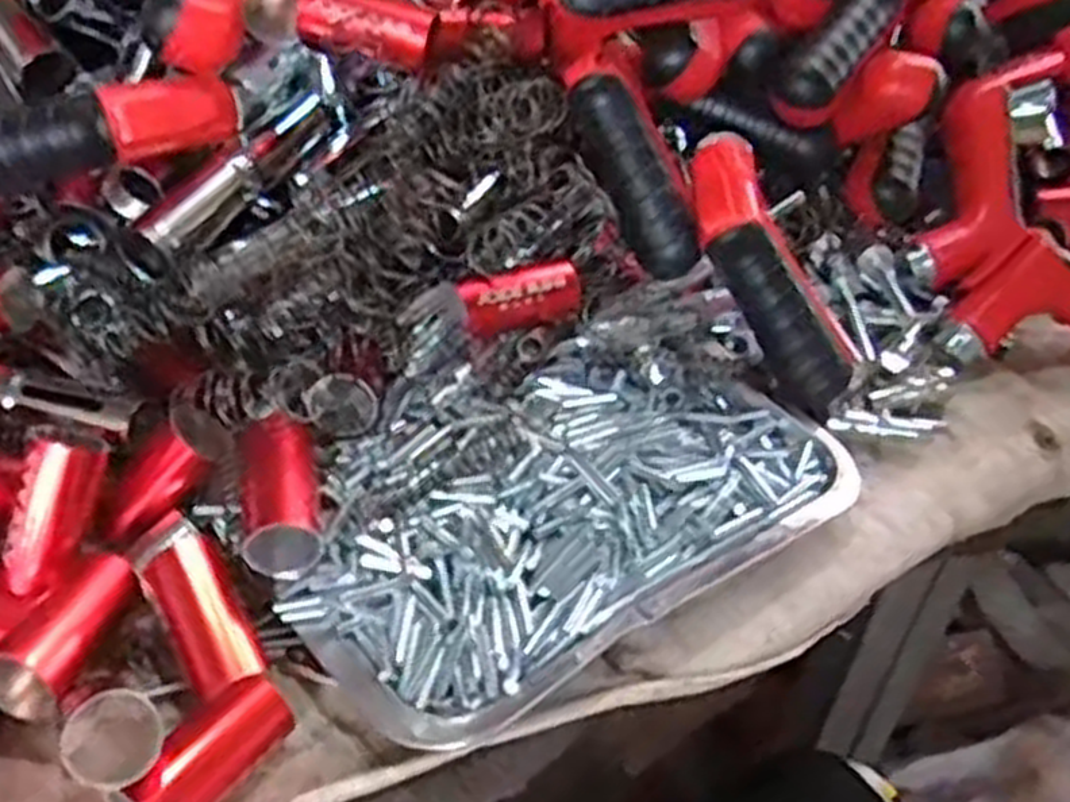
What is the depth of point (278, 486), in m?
0.42
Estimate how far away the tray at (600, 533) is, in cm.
47.2
